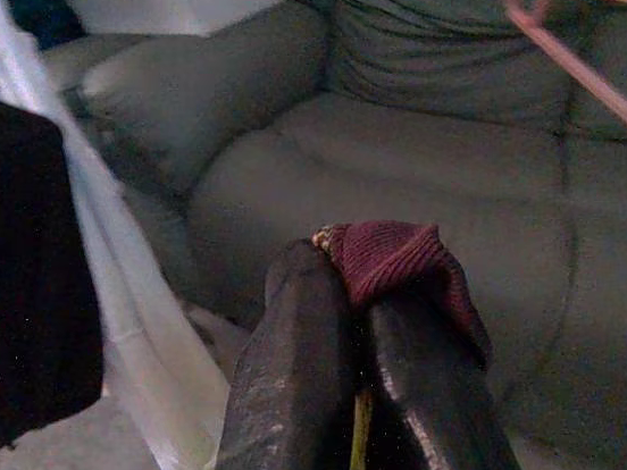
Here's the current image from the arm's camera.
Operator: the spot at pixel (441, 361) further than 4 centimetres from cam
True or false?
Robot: True
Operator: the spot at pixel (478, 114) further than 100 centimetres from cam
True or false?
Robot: False
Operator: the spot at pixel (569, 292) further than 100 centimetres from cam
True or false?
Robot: False
